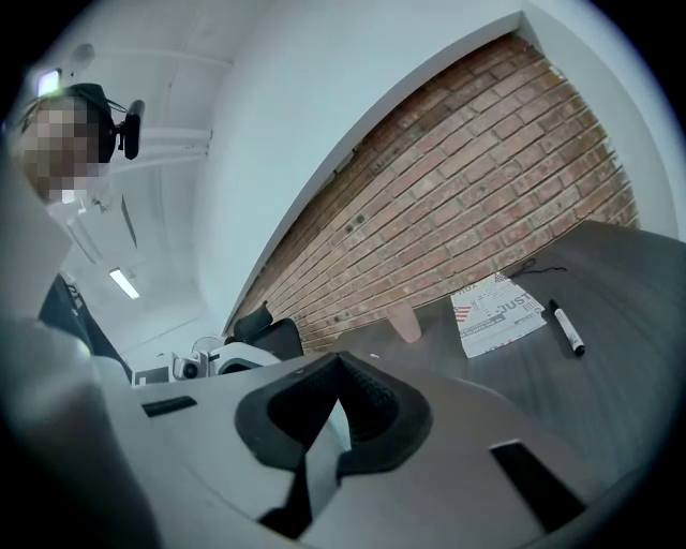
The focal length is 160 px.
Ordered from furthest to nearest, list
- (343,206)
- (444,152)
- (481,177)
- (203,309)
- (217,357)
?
(203,309) → (343,206) → (444,152) → (481,177) → (217,357)

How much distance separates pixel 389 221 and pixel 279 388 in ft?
2.064

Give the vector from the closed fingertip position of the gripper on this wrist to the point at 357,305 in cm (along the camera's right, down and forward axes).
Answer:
(8.6, 12.2, 70.9)

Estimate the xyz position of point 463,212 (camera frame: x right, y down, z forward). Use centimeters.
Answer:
(40.3, -19.3, 44.5)

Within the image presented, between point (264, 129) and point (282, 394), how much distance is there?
104.1 cm

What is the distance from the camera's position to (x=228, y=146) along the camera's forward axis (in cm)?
85.1

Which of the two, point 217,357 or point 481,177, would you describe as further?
point 481,177

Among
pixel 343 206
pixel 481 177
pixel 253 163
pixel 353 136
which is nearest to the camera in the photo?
pixel 481 177

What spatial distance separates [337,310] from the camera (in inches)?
35.85

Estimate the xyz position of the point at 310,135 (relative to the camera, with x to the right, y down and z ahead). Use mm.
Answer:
(-123, -526, 514)

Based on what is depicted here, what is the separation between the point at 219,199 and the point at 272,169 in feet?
2.816

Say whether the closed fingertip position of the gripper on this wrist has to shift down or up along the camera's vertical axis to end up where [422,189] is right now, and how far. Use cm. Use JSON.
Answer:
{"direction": "up", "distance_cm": 33.9}

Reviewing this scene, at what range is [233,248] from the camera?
1.181 m

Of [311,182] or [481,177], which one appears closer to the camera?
[481,177]

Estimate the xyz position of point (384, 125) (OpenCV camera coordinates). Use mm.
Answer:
(159, -547, 478)

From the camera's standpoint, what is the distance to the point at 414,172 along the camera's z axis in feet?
1.606

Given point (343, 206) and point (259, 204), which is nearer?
point (343, 206)

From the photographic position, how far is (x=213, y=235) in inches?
55.40

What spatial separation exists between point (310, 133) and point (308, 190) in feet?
0.762

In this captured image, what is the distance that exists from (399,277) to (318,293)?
49.6 centimetres

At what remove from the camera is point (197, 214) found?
166.7cm

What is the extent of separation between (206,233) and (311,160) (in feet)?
5.949

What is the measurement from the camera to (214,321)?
2.987 meters

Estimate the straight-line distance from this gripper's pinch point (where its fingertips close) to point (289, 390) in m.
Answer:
0.046

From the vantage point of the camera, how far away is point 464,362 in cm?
25.1

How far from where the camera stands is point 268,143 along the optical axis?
2.101 feet

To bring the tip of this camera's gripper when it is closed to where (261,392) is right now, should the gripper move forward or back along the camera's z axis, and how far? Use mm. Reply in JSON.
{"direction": "back", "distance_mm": 51}
